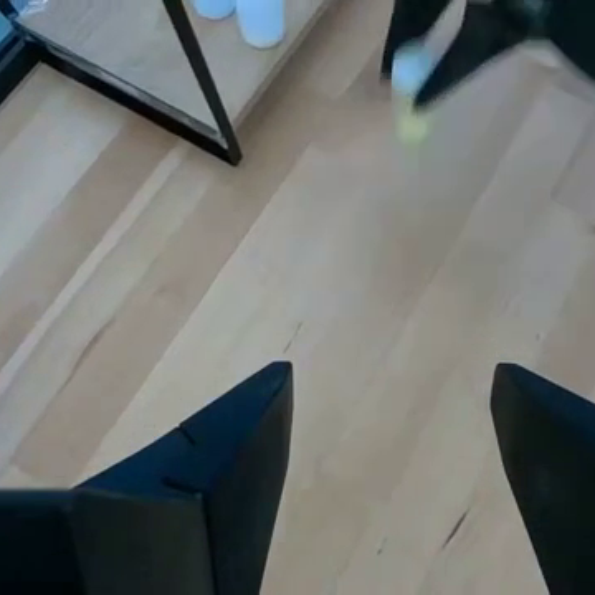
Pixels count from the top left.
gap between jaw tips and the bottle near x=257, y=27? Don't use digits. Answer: Thirty-six centimetres
